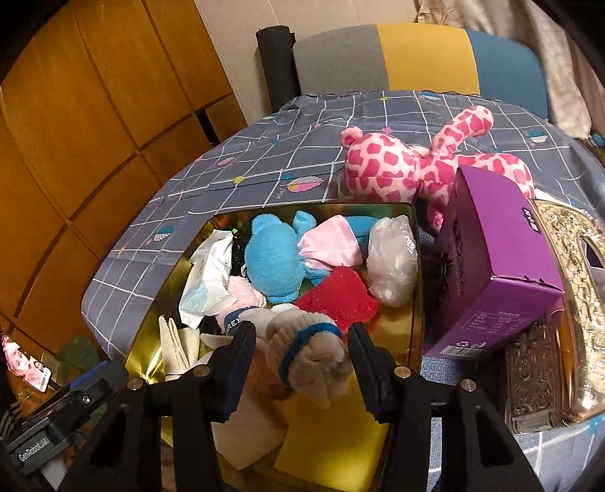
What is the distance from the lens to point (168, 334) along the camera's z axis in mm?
203

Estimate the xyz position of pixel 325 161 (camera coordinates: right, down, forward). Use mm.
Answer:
(48, -195, 409)

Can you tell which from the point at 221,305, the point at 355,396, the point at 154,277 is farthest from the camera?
the point at 154,277

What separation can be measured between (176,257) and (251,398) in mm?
298

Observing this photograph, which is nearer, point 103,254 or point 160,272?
point 160,272

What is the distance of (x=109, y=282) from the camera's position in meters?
0.407

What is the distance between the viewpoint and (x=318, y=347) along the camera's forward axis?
118mm

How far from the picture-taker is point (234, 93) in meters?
1.075

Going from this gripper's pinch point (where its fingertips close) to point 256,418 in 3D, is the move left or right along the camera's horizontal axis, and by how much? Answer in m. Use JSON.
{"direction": "left", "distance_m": 0.034}

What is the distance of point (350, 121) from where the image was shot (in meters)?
0.519

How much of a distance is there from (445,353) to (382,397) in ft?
0.414

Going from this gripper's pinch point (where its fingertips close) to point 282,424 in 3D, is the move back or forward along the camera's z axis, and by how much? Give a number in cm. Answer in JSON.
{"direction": "forward", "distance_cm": 2.1}

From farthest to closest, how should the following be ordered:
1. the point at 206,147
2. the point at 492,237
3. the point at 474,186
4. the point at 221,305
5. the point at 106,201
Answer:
the point at 206,147 > the point at 106,201 > the point at 221,305 > the point at 474,186 > the point at 492,237

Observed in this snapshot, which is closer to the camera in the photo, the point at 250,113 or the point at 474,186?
the point at 474,186

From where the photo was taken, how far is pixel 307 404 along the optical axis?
0.143 m

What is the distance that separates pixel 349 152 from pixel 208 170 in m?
0.511

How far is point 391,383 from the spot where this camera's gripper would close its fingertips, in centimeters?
7.0

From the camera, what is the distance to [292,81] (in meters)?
0.824

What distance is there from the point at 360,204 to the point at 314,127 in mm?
427

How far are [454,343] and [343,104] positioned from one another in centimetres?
77.3

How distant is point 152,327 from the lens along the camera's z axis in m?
0.233

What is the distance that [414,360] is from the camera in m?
0.126

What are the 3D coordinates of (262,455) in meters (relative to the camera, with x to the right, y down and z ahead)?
(-0.029, 0.148, 0.135)

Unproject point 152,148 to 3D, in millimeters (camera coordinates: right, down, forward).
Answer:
(-595, -469, 711)

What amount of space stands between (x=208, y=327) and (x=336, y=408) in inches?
6.57

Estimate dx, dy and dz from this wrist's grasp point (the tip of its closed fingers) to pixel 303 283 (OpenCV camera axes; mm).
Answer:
(2, -16, 117)

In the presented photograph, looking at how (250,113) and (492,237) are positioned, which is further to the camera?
(250,113)
